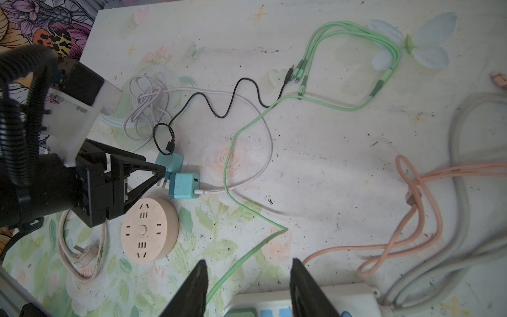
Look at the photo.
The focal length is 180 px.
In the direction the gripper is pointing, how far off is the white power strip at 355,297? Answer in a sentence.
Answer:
To be level with the white power strip at 355,297, the gripper must still advance 0.054 meters.
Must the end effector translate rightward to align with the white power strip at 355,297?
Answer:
yes
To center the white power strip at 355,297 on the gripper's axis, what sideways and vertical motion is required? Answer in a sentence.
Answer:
To center the white power strip at 355,297 on the tool axis, the gripper moves 0.122 meters to the right and 0.123 meters down.
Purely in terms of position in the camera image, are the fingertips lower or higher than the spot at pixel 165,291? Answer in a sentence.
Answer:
In the camera image, the fingertips appear higher than the spot at pixel 165,291.
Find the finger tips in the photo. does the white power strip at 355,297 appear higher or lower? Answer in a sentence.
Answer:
In the photo, the white power strip at 355,297 appears lower than the finger tips.
